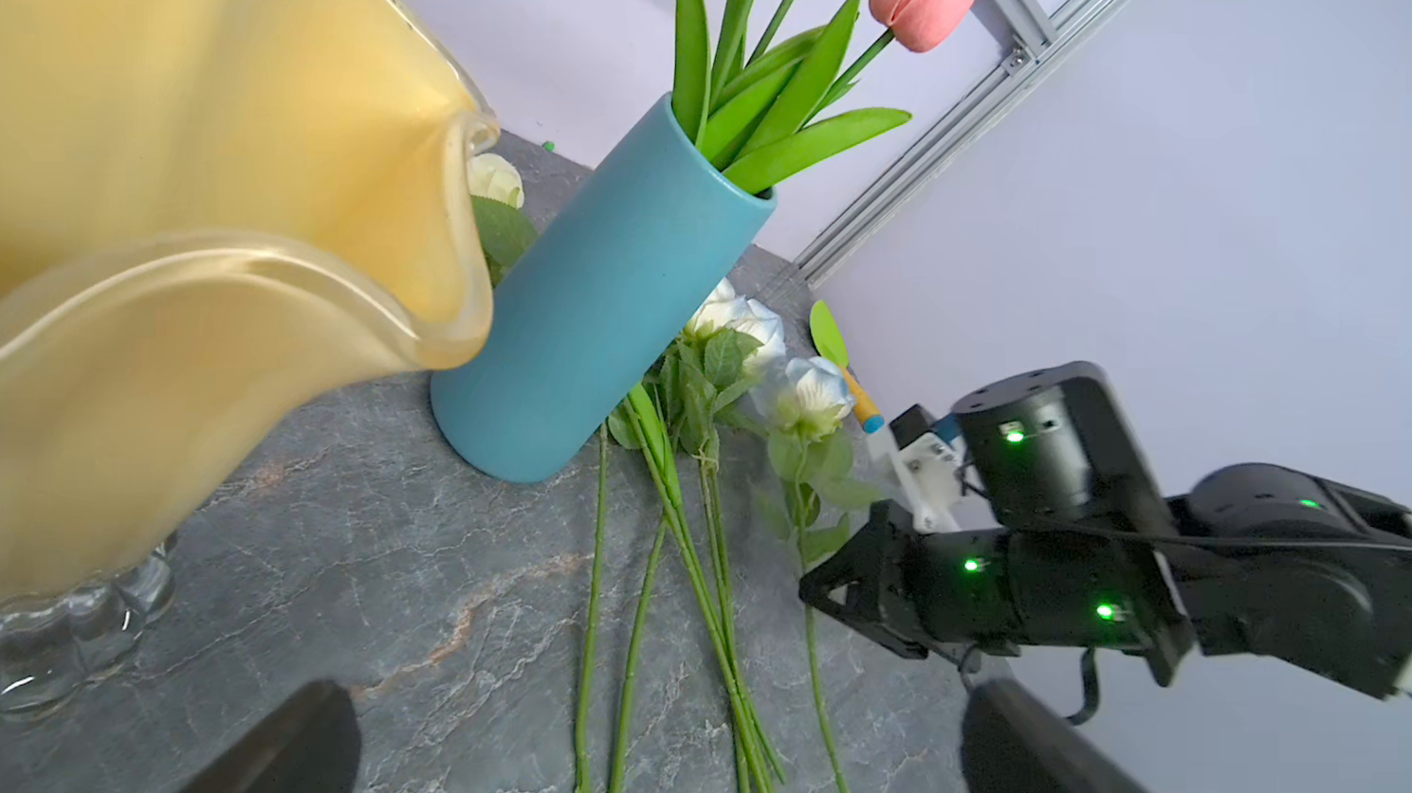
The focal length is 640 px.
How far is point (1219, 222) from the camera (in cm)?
63.4
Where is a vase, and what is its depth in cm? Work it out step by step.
Location: (599, 295)
Edge pixels: (530, 248), (659, 354)
Size in the image = sqrt((659 - 530)^2 + (354 - 248)^2) = 167 px
Real size ≈ 8.3 cm
Depth = focal length * real size / size in the image = 640 * 8.3 / 167 = 31.8 cm
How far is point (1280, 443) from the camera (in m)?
0.573
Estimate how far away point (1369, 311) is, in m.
0.548
